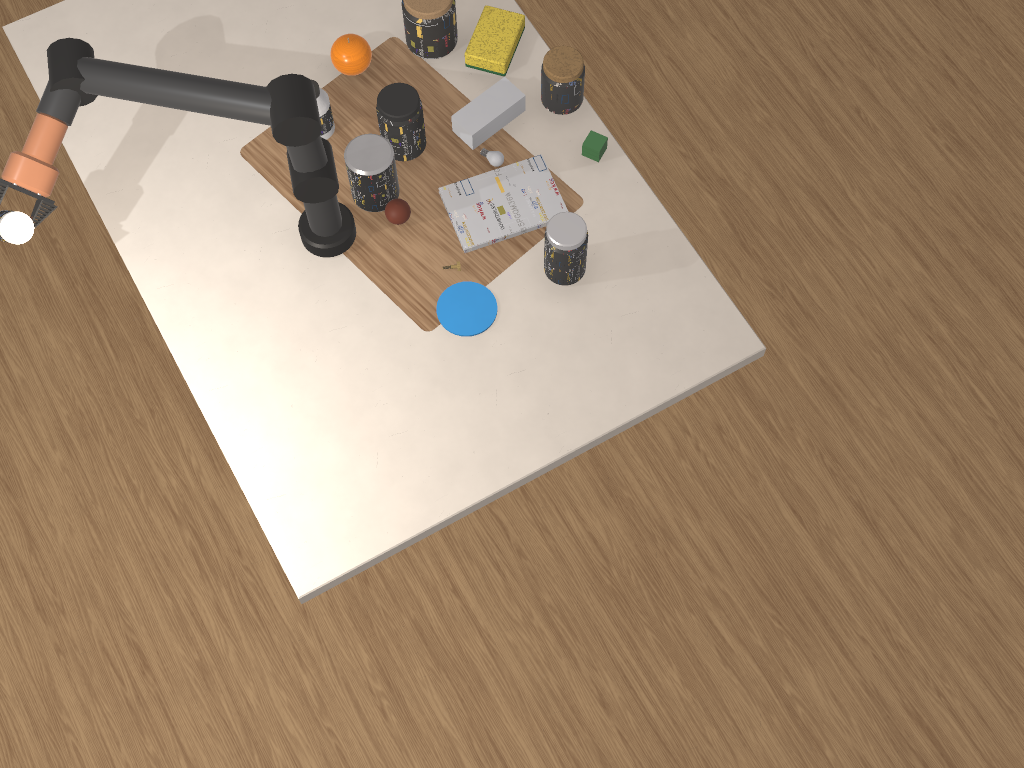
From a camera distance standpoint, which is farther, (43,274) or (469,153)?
(43,274)

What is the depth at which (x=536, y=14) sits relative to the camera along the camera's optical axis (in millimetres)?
3408

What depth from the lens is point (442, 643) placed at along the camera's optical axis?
2.752 m

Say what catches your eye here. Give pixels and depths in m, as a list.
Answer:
- block [488,113]: 2.168 m
- jar [562,80]: 2.131 m

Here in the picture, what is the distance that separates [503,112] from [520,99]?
36mm

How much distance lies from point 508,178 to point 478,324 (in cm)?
25.4

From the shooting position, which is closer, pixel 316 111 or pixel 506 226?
pixel 316 111

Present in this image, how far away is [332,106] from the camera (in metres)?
2.224

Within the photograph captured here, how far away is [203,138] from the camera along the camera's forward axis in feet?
7.222

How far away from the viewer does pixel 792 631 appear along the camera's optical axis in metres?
2.755

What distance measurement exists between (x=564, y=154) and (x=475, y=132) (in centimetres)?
14.5

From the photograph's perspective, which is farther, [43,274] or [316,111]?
[43,274]

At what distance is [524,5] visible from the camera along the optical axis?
3.420 meters

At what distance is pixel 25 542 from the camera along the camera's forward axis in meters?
2.848

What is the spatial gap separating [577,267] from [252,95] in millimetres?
529

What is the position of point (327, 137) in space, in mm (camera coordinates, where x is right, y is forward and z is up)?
(-292, 2195, 390)

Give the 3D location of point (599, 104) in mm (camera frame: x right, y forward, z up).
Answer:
(208, 3293, 664)

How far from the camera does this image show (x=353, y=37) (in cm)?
220.8
